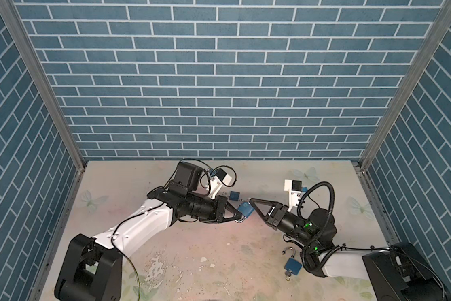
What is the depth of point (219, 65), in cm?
94.7
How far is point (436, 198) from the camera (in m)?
0.876
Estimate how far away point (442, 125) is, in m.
0.860
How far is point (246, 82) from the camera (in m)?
0.990
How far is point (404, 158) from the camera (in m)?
1.031
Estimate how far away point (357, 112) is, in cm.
109.0
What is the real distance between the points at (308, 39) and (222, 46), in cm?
25.6
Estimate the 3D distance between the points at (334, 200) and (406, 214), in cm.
54.1
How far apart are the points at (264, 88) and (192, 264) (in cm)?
63.4
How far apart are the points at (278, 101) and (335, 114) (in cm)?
23.0
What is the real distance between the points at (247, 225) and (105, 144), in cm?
65.1
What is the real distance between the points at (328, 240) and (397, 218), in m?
0.518
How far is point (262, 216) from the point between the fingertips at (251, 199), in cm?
6.0
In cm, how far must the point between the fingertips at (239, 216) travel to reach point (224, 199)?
9.4
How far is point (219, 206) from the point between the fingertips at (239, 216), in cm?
10.5
